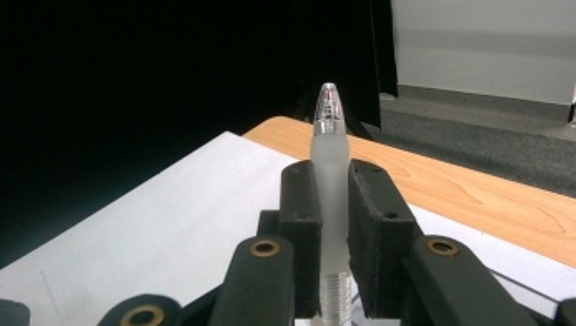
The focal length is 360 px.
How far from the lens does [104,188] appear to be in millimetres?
939

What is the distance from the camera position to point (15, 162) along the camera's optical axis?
0.786 meters

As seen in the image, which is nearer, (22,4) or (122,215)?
(122,215)

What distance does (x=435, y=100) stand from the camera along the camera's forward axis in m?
1.734

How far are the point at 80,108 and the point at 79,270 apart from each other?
587 millimetres

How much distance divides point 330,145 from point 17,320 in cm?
32.2

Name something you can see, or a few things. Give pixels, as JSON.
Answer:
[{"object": "frosted clear pen", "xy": [328, 188]}]

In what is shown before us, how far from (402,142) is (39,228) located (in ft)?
4.318

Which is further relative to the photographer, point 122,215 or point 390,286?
point 122,215

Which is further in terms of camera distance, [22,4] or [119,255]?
[22,4]

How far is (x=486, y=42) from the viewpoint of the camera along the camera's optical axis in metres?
1.433

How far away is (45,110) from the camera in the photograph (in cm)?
80.7

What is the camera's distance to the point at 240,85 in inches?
47.52

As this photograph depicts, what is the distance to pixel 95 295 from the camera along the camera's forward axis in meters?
0.354

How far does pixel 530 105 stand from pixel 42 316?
66.09 inches

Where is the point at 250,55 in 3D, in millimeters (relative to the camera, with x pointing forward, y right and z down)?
(1212, -123, -356)

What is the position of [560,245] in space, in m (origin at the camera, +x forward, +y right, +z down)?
(0.293, 0.228, 0.069)

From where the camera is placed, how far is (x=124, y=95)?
0.928 m
